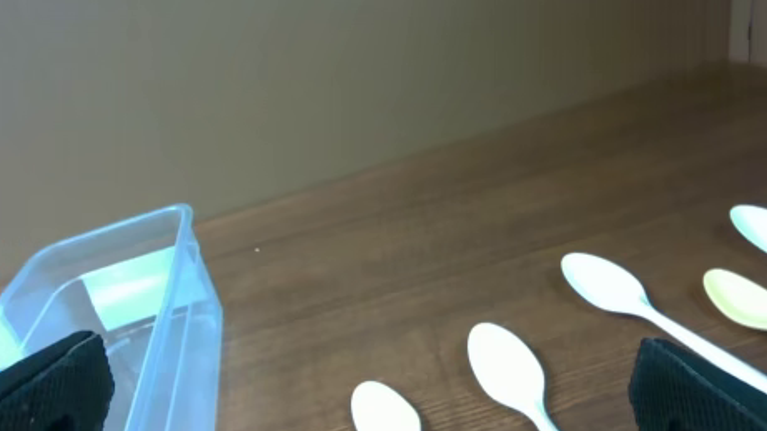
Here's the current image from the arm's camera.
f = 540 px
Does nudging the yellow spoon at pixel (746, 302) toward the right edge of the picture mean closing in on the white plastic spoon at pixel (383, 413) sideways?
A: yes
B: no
B
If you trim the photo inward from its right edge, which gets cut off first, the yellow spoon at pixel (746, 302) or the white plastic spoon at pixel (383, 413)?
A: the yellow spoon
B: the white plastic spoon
A
